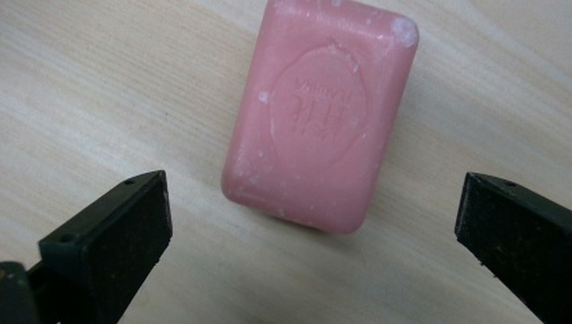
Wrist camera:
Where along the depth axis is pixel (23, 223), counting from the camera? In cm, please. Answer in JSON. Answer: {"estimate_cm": 13.7}
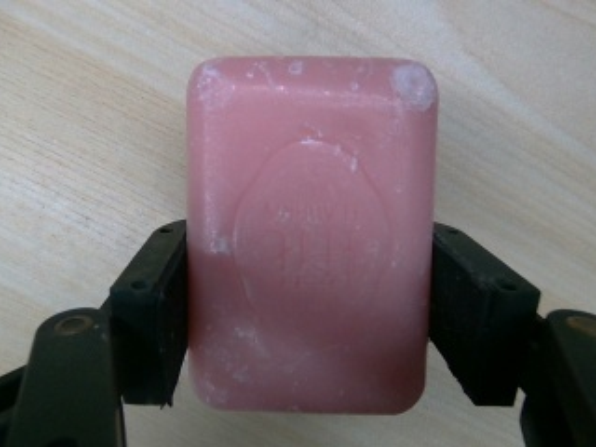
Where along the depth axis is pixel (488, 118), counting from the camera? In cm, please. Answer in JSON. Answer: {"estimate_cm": 12.8}
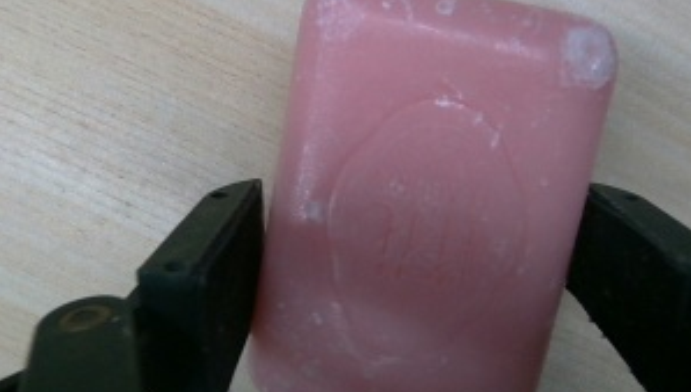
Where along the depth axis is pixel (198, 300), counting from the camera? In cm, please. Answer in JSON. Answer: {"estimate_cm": 6.6}
